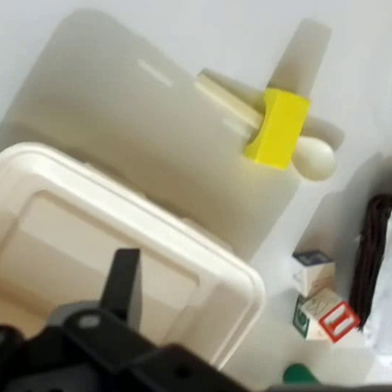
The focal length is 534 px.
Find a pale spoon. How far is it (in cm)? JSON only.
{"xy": [313, 159], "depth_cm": 46.8}
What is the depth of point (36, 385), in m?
0.111
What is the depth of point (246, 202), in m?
0.469
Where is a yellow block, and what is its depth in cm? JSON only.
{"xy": [279, 129], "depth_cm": 42.5}
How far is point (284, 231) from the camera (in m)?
0.485
